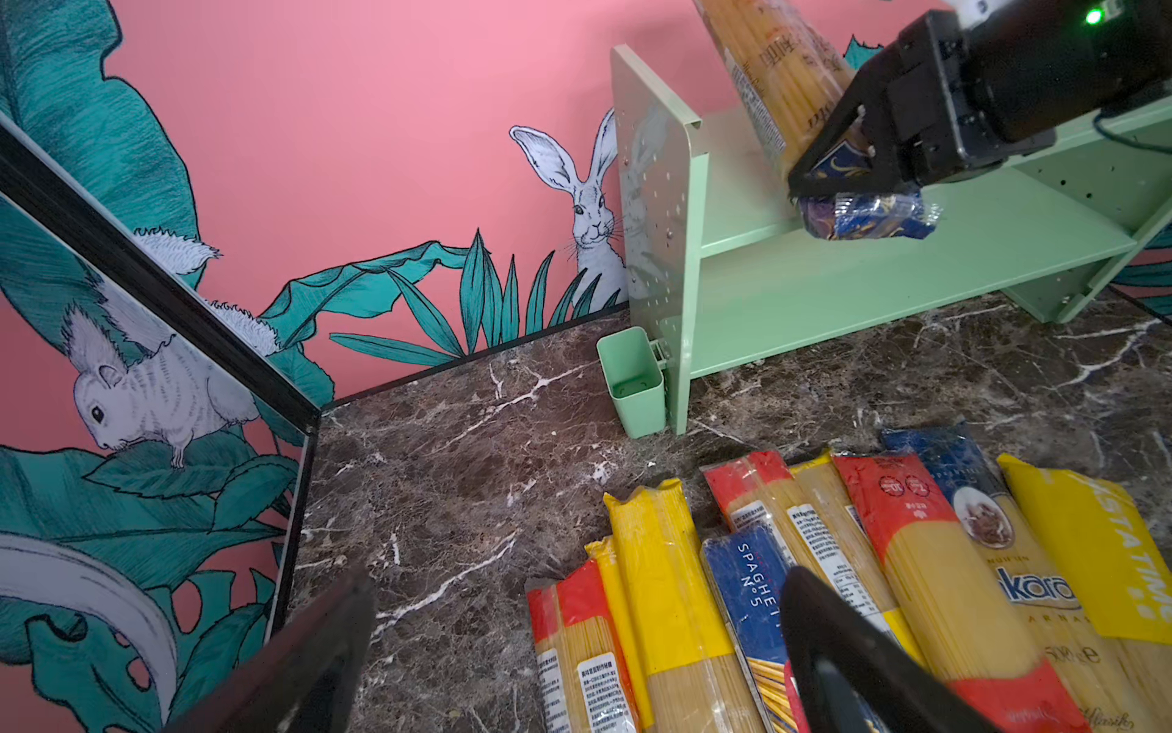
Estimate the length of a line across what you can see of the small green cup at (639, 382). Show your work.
True size: about 12.5 cm
Edge pixels: (623, 330), (654, 432)
Apparent size = sqrt((654 - 623)^2 + (432 - 330)^2) = 107 px
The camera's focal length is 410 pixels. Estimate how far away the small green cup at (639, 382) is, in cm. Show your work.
Distance = focal length * true size / apparent size = 410 * 12.5 / 107 = 47.9 cm
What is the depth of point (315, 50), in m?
0.404
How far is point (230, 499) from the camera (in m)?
0.520
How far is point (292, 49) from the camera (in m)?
0.399
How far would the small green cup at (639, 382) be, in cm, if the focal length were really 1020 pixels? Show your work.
Distance = focal length * true size / apparent size = 1020 * 12.5 / 107 = 119.2 cm
